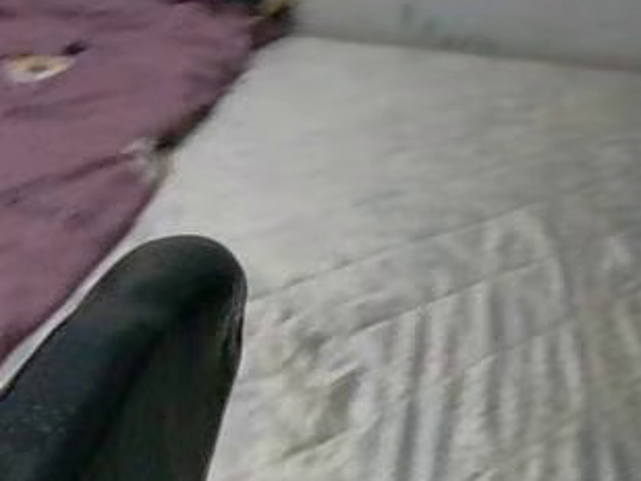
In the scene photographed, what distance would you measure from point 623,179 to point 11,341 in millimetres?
717

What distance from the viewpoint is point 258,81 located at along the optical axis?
4.196 ft

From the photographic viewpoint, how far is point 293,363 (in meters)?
0.714

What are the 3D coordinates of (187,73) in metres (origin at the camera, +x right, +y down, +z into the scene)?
(-0.178, -0.229, 1.204)

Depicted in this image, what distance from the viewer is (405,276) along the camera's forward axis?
2.717 ft

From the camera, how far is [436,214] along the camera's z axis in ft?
3.081

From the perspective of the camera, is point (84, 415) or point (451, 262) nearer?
point (84, 415)

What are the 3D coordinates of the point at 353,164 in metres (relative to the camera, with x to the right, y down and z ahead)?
(0.042, -0.092, 1.046)

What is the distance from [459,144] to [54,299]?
1.817 feet

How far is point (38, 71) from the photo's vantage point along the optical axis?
3.916 ft

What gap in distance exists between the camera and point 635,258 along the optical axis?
86.7 cm

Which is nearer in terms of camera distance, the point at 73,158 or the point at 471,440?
the point at 471,440

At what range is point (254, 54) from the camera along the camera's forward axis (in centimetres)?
137.6

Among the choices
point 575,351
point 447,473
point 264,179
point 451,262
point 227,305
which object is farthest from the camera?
point 264,179

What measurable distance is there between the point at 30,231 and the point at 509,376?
1.558 feet

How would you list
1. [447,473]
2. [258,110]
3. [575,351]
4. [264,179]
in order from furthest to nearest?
[258,110], [264,179], [575,351], [447,473]

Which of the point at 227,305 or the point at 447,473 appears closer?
the point at 227,305

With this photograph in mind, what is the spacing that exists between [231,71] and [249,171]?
1.014 ft

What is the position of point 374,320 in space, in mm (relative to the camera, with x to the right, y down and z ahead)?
(50, 72, 766)

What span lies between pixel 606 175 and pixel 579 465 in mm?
526

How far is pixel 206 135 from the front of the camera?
1.108m

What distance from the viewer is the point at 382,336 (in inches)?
29.33

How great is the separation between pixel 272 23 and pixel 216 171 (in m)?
0.504
